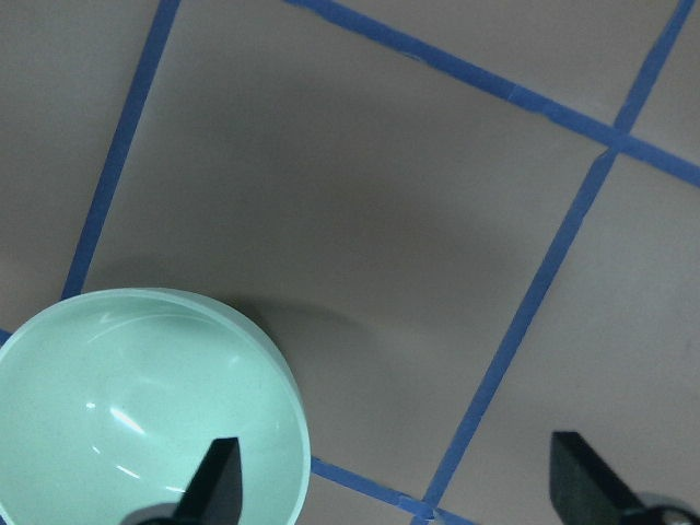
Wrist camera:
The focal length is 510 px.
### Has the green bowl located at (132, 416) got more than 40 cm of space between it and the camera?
No.

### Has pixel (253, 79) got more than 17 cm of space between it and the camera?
Yes.

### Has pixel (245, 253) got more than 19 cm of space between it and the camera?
Yes.

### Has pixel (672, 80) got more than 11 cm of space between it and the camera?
Yes.

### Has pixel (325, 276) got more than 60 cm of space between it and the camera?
No.

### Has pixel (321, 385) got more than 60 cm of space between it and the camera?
No.

